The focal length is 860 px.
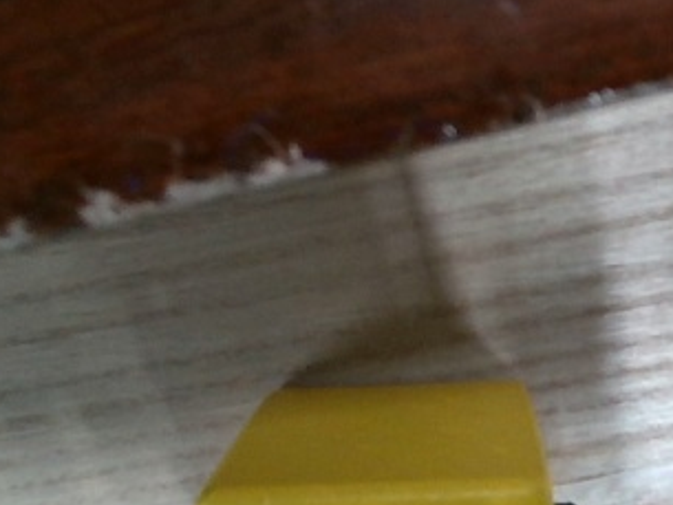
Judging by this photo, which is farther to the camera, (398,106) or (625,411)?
(625,411)

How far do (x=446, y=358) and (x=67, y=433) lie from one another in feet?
0.246

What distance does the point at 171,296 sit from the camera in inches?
6.59

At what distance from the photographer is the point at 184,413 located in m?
0.170

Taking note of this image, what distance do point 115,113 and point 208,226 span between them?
0.091 metres

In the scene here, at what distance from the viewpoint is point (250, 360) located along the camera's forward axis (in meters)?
0.167

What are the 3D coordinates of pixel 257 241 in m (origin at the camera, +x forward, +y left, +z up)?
(0.164, 0.014, 0.002)

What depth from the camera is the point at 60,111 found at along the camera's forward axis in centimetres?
7.4

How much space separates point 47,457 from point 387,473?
8.3cm

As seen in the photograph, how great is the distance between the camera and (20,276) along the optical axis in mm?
171

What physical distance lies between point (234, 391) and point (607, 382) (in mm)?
71

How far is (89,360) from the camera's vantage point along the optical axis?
17.1cm

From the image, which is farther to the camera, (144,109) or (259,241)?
(259,241)

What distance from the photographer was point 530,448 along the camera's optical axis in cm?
12.5

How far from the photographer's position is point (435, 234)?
6.26 inches

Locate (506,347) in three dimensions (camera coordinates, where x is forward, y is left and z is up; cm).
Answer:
(16.0, -3.2, -1.8)

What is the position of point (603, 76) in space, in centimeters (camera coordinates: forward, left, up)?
(6.8, -2.2, 1.5)

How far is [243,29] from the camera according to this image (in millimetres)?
71

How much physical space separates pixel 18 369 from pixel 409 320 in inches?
2.98

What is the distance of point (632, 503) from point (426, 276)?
6.0 centimetres

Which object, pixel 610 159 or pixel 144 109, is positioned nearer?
pixel 144 109
